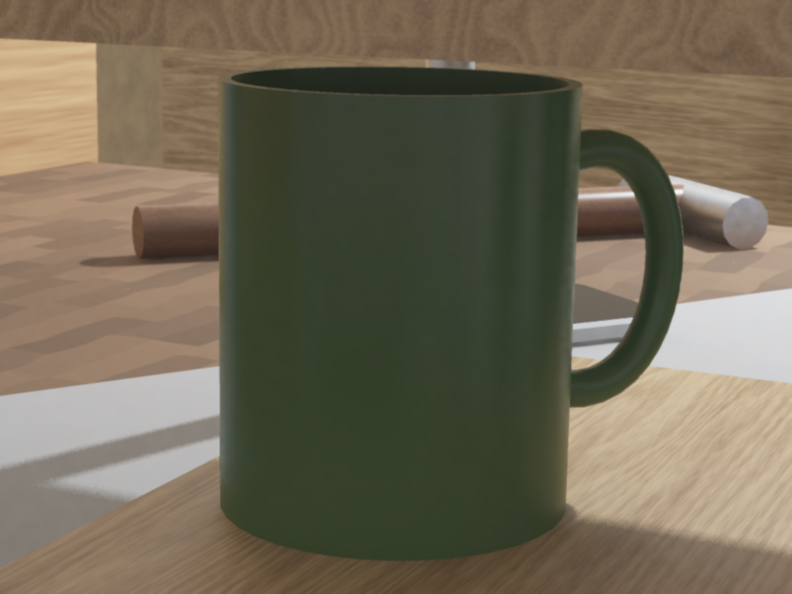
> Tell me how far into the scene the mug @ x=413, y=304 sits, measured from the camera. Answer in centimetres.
36.9
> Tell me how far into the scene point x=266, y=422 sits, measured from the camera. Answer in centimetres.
38.7
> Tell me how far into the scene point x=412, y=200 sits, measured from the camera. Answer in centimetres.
36.4
